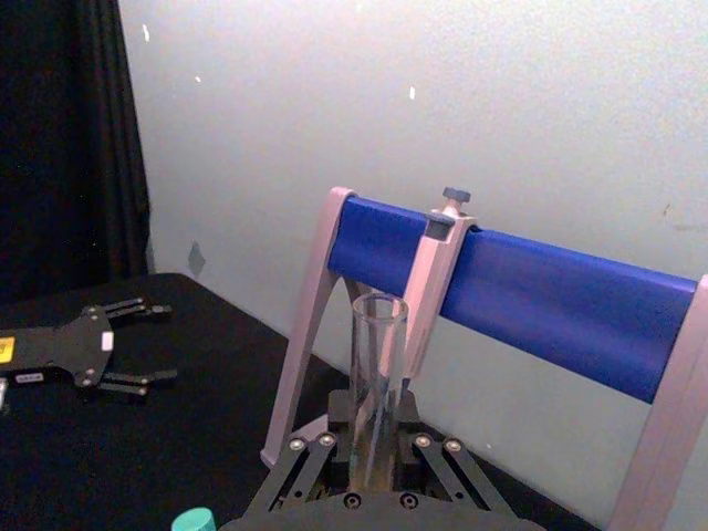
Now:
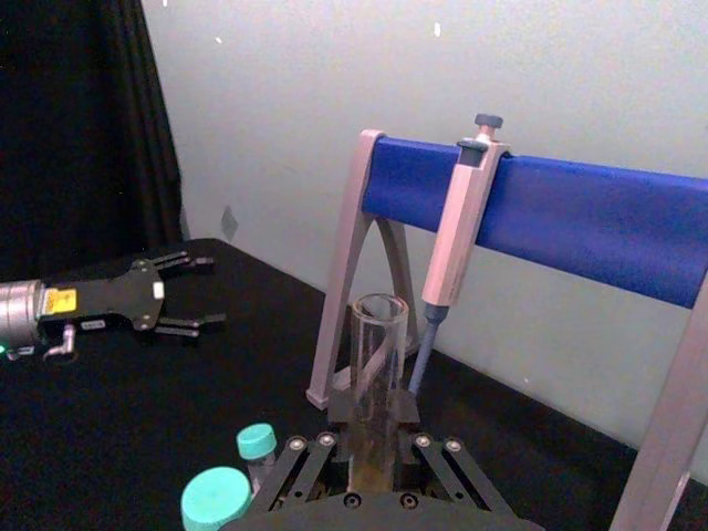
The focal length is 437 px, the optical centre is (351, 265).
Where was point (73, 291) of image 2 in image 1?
[11, 340]
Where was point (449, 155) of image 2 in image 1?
[418, 222]
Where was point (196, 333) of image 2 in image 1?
[144, 390]
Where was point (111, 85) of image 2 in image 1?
[84, 112]
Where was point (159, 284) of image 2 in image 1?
[109, 335]
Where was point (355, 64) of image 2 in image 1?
[331, 117]
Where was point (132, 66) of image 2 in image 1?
[107, 96]
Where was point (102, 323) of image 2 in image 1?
[40, 376]
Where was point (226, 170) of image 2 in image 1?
[196, 207]
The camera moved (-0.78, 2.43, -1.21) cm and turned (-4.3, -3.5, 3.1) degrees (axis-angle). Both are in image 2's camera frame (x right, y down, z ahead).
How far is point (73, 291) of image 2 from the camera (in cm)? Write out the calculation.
Match in image 1: (11, 340)
Lens distortion: small
Without the rotation = (11, 340) rotated by (4.3, 3.5, -3.1) degrees = (59, 321)
Parallax in y = 321 - 291 = 30 px
Pixels from centre = 321 - 265 = 56 px
Depth = (focal length * move down - pixels from centre * move ahead) / parallax = (437 * 2.43 - 56 * (-1.21)) / 30 = (1061.91 - (-67.76)) / 30 = 1129.67 / 30 = 37.7 cm
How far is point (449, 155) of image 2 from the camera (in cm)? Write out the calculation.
Match in image 1: (418, 222)
Lens distortion: small
Without the rotation = (418, 222) rotated by (4.3, 3.5, -3.1) degrees = (443, 184)
Parallax in y = 184 - 155 = 29 px
Pixels from centre = 184 - 265 = -81 px
Depth = (focal length * move down - pixels from centre * move ahead) / parallax = (437 * 2.43 - (-81) * (-1.21)) / 29 = (1061.91 - 98.01) / 29 = 963.9 / 29 = 33.2 cm
